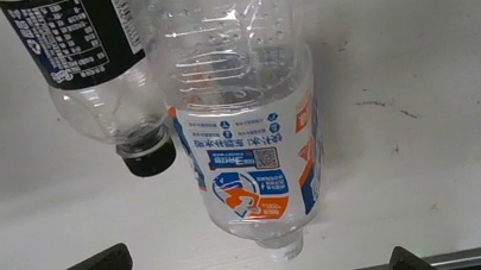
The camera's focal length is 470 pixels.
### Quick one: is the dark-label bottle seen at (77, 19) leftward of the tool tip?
yes

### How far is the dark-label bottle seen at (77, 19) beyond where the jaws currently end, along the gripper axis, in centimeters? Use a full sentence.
The dark-label bottle seen at (77, 19) lies ahead of the gripper tips, along the gripper axis, by 9.4 cm.

